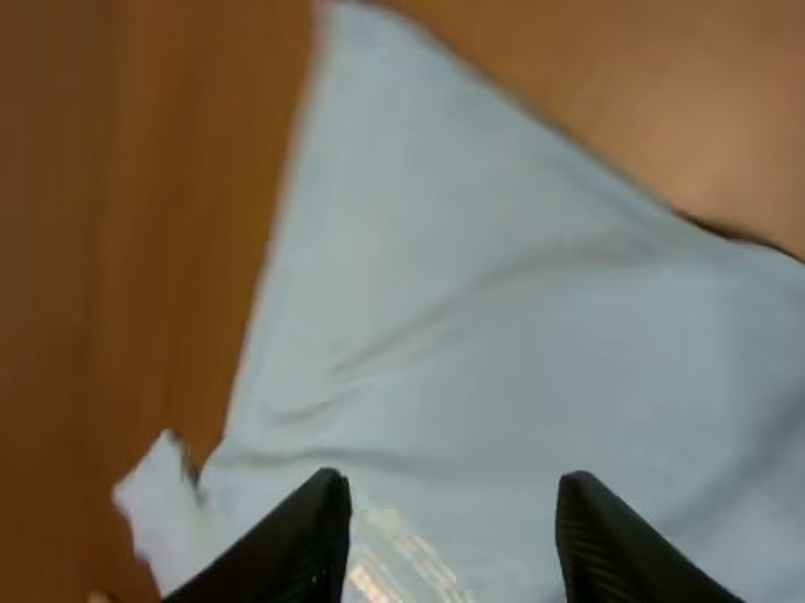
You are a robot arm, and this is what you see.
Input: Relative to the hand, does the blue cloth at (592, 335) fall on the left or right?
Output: Right.
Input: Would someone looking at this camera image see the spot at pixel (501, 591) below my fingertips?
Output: Yep.
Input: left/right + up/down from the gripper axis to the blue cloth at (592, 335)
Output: Right: 6.0 cm, then down: 4.1 cm.
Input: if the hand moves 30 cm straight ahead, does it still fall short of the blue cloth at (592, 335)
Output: Nope.
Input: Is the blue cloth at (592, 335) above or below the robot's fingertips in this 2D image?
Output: Above.
